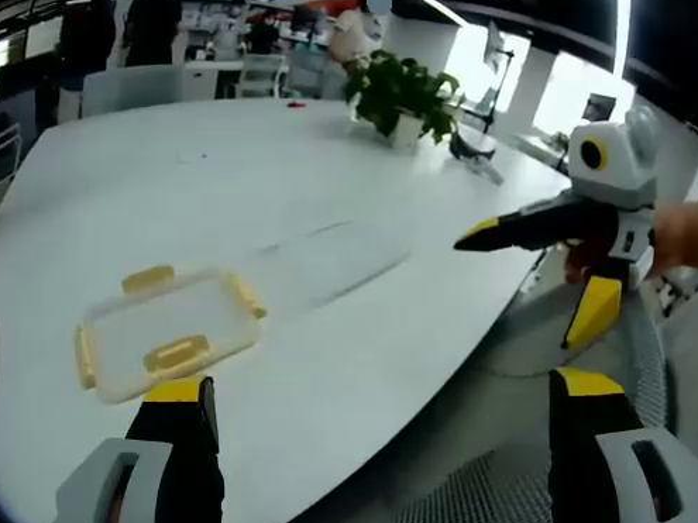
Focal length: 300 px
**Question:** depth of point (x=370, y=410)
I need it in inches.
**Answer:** 9.2 in

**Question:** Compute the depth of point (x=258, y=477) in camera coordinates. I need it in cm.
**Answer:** 17.0 cm

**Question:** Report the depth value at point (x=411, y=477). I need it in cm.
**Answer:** 18.9 cm

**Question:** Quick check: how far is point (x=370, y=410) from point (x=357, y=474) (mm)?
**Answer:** 60 mm

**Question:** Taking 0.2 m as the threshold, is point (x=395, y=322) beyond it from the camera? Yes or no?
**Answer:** yes

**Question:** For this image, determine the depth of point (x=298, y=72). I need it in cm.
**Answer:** 210.6 cm

